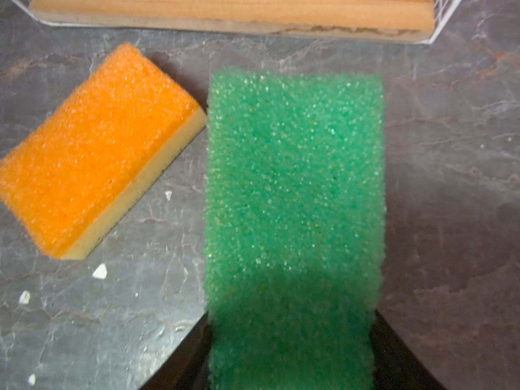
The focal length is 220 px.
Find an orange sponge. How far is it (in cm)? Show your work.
Position in the image: (91, 149)
Edge pixels: (54, 113), (140, 197)
Apparent size = √((140 - 54)² + (197 - 113)²) = 120 px
True size ≈ 7.1 cm
Depth = focal length × true size / apparent size = 220 × 7.1 / 120 = 13.0 cm
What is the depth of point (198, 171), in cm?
14.6
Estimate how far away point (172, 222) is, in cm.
14.0
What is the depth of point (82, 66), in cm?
16.8
